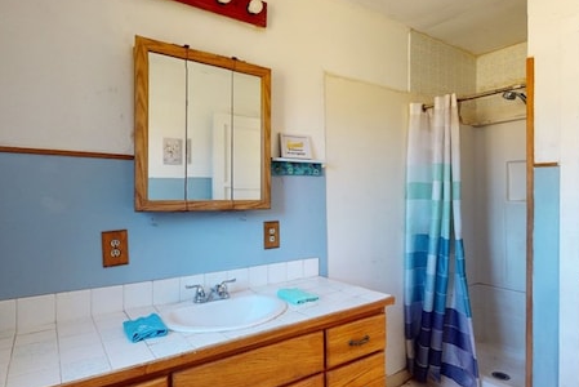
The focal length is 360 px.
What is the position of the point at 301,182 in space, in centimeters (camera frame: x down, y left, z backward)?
(-6, -7, -192)

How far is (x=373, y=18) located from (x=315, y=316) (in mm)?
1828

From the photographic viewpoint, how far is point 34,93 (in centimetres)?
134

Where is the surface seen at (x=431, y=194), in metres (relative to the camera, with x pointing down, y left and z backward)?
(0.00, -0.94, -2.25)

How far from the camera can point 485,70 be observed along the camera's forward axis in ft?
9.07

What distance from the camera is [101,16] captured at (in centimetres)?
145

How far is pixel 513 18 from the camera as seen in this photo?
84.7 inches

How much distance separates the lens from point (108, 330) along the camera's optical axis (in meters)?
1.25

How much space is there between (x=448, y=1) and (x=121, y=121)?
1.87 m

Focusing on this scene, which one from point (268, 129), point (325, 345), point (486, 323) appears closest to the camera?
point (325, 345)

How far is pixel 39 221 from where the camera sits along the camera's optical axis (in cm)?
134

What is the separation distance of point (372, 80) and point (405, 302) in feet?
4.75

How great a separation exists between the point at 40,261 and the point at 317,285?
1095 mm

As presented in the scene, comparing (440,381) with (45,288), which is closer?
(45,288)

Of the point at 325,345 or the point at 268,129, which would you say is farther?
the point at 268,129

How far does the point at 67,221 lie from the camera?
4.52 ft

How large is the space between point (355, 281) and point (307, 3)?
1.59 meters

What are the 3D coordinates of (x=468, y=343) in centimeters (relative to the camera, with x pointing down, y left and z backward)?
(90, -108, -202)

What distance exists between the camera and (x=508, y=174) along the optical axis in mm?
2564

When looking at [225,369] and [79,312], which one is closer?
[225,369]

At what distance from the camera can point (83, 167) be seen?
4.60 ft

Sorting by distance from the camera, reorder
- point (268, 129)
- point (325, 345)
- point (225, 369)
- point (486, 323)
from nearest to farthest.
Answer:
point (225, 369), point (325, 345), point (268, 129), point (486, 323)

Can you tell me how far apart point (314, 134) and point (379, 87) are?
622mm
